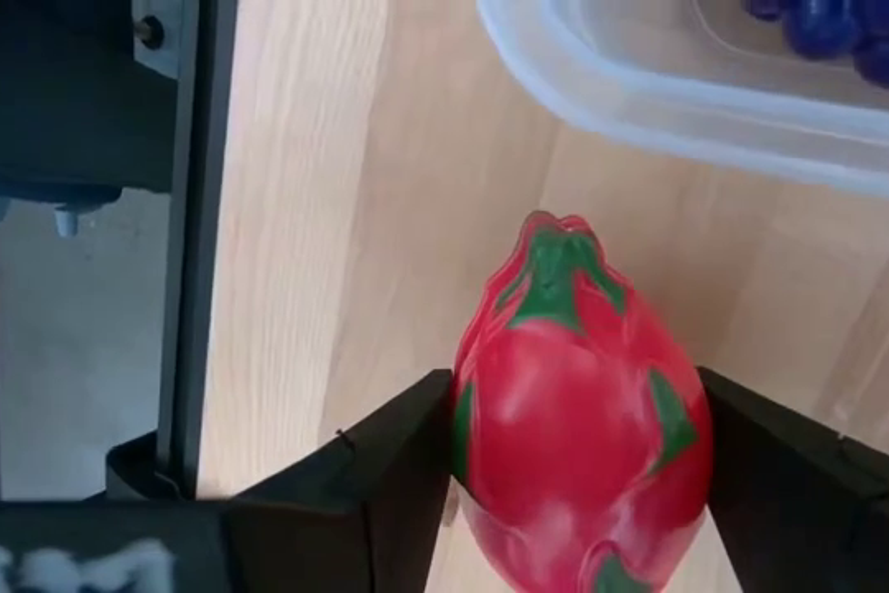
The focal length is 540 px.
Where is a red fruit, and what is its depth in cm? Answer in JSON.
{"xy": [583, 429], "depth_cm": 7.8}
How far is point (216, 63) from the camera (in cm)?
14.3
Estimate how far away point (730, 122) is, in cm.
10.4
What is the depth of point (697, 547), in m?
0.124
